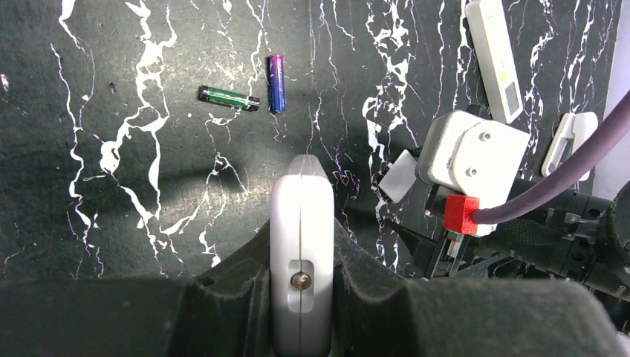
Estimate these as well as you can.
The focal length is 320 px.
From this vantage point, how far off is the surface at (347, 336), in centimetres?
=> 7.5 centimetres from the camera.
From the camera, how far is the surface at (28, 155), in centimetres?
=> Looks like 18.6 centimetres.
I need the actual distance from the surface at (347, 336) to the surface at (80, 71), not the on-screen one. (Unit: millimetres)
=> About 214 millimetres.
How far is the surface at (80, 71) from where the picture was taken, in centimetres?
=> Somewhere near 19.2 centimetres.
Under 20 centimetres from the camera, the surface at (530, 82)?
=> no
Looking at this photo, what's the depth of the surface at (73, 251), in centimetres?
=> The depth is 20.6 centimetres.
